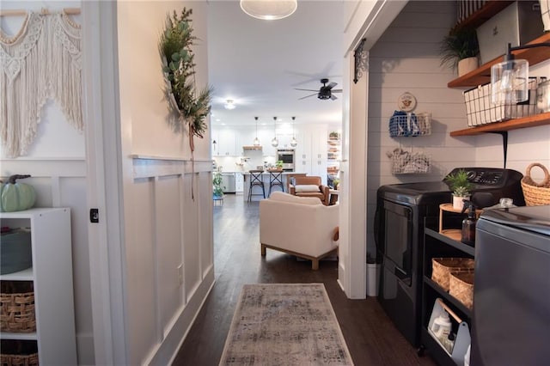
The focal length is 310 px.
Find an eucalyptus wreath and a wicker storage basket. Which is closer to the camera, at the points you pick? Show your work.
Eucalyptus wreath: at (183, 73), depth: about 165.5 cm
Wicker storage basket: at (448, 268), depth: about 150.3 cm
Comparison: 150.3 < 165.5
Closer to the camera: wicker storage basket
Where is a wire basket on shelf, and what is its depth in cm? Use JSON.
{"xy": [498, 112], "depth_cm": 163.7}
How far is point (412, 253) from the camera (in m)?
1.693
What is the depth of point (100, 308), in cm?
125.4
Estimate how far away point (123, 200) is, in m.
1.237
